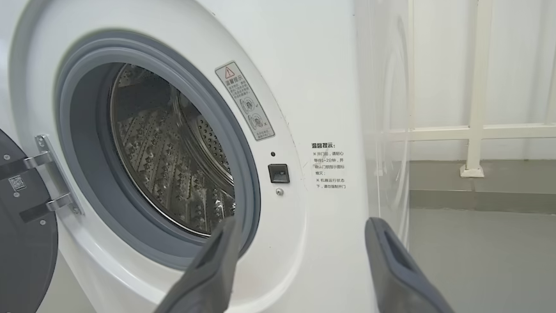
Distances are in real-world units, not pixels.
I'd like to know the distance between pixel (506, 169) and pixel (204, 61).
Pixel (506, 169) and pixel (204, 61) sit about 107.1 cm from each other.
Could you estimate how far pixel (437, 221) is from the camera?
The estimated depth of pixel (437, 221) from the camera is 94.3 cm.
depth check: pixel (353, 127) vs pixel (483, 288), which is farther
Comparing how far pixel (353, 127) and pixel (483, 288) are from the camera, the farther is pixel (483, 288).
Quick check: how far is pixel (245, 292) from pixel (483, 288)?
Measured in 3D, the distance from pixel (245, 292) to pixel (483, 288) is 59.3 cm.
